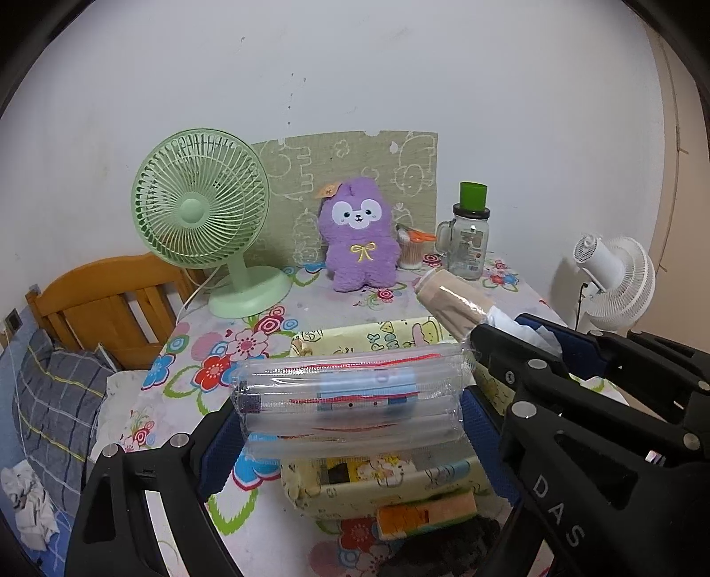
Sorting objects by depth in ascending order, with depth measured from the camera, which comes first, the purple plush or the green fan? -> the green fan
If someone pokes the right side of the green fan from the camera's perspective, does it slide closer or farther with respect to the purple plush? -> farther
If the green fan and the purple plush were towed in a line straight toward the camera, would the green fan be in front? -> yes
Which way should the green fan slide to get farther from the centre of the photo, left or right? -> left
